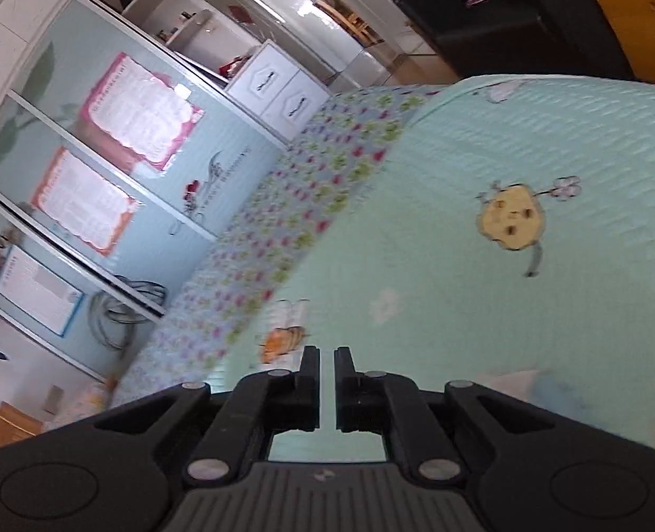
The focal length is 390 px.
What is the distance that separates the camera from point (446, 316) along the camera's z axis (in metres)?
0.364

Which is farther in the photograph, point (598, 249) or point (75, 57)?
point (75, 57)

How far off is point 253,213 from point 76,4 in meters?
1.802

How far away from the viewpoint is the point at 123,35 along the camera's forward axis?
168.8 centimetres

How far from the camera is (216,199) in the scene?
2206mm

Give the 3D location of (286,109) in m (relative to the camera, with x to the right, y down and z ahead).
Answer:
(-0.233, -0.886, 2.105)

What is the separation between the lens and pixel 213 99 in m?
1.984

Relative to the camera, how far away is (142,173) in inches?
79.98

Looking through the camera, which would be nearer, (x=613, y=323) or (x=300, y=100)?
(x=613, y=323)

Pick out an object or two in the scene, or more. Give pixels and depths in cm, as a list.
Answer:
- bed (589, 287): 25.3 cm

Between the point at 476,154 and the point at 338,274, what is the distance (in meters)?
0.261

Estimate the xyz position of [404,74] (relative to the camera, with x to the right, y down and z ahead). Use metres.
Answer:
(0.566, -1.397, 2.598)

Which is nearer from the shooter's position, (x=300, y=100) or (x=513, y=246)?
(x=513, y=246)

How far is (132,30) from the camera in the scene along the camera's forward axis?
5.557ft

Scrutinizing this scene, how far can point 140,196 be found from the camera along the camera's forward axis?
2.091 metres

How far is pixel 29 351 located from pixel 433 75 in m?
3.246

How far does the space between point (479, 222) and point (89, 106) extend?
2.222m

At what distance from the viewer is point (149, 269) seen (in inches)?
89.76
